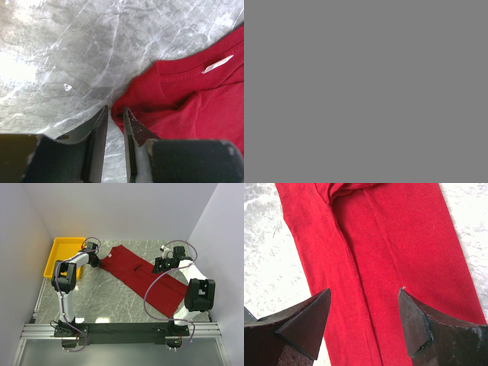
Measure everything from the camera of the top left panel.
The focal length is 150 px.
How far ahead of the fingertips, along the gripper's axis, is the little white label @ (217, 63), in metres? The little white label @ (217, 63): 0.05 m.
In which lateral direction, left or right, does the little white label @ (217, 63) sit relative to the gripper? Hmm, right.
